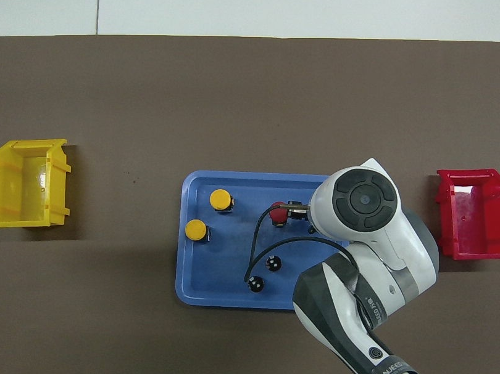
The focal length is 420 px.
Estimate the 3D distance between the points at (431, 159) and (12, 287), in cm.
88.7
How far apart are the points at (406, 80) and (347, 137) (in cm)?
17.5
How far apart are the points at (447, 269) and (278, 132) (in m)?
0.439
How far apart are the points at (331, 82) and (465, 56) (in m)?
0.288
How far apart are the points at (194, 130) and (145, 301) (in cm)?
36.1
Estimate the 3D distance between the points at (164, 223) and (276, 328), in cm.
30.9
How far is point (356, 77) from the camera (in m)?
0.892
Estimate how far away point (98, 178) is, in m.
0.867
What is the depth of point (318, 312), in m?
0.466
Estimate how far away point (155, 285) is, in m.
0.845
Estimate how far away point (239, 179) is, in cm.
84.3
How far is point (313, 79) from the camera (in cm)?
88.8
